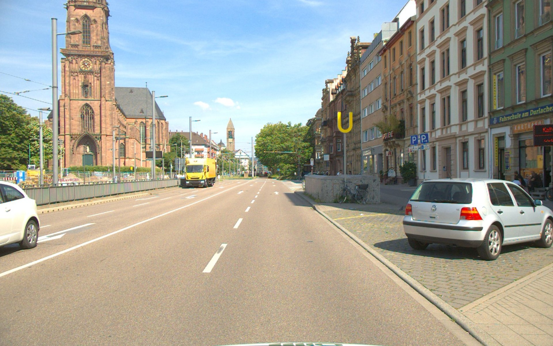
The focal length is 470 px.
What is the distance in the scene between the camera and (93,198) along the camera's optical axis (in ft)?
90.7

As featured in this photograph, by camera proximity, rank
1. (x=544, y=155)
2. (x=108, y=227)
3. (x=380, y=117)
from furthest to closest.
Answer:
(x=380, y=117) > (x=544, y=155) > (x=108, y=227)

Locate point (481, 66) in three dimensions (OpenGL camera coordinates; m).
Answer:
(13.05, 6.42, -30.33)

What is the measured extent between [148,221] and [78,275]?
786 centimetres

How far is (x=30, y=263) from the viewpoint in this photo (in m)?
7.73

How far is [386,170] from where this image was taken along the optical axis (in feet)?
174

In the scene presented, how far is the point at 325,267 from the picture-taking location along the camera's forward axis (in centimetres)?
760

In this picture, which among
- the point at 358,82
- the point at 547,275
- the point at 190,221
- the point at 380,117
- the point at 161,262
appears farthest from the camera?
the point at 358,82

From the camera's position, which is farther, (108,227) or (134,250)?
(108,227)

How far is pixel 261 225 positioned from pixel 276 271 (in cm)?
638

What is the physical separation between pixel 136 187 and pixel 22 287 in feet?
105

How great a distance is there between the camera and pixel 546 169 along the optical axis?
25.4m

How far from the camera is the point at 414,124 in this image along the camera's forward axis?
4377 centimetres

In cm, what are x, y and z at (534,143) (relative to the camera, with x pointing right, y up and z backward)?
(1216, 120, -2225)

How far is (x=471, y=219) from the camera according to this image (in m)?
8.21

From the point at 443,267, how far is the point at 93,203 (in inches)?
905

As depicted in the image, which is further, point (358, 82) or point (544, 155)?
point (358, 82)

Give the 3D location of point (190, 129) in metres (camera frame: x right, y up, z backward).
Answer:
(-12.33, 5.25, -63.50)

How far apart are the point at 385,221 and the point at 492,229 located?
653 cm

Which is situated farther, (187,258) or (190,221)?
(190,221)

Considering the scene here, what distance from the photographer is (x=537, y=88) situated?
24.2 m

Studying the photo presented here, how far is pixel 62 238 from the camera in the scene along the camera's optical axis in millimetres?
10983

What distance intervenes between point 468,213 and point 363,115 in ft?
203
